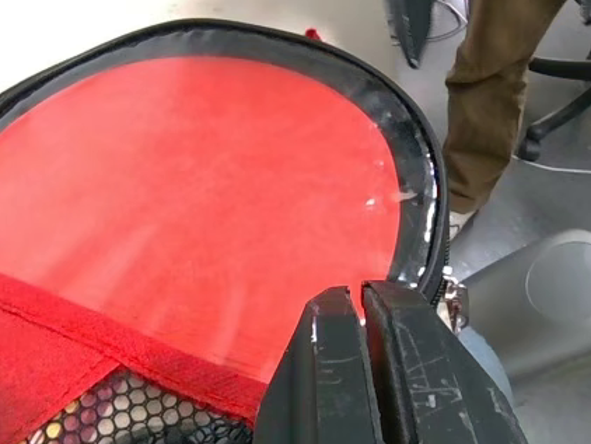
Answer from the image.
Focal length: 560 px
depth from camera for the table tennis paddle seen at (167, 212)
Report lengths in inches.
7.0

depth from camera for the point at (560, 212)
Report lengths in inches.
46.8

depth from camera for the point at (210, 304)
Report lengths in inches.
6.1

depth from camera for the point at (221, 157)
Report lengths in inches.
7.7

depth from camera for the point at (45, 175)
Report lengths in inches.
7.3

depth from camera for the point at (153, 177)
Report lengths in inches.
7.4

